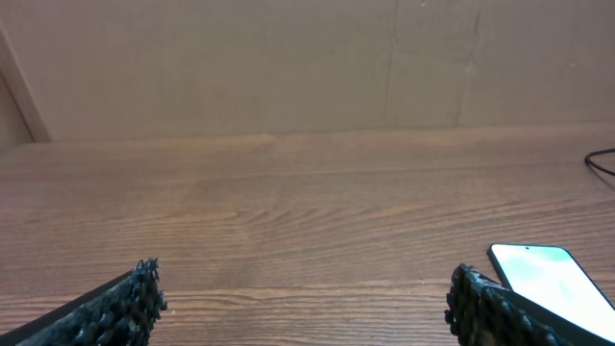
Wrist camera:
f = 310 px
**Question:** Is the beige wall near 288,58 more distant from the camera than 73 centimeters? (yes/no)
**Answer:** no

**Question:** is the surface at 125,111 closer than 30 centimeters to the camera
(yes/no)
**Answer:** no

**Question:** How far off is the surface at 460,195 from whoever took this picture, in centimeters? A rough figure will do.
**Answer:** approx. 42 centimeters

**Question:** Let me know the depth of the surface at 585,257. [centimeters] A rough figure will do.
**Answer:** approx. 32 centimeters

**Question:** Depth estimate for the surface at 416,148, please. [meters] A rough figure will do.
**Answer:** approx. 0.54 meters

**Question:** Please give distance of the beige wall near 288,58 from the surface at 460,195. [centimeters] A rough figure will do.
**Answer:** approx. 36 centimeters

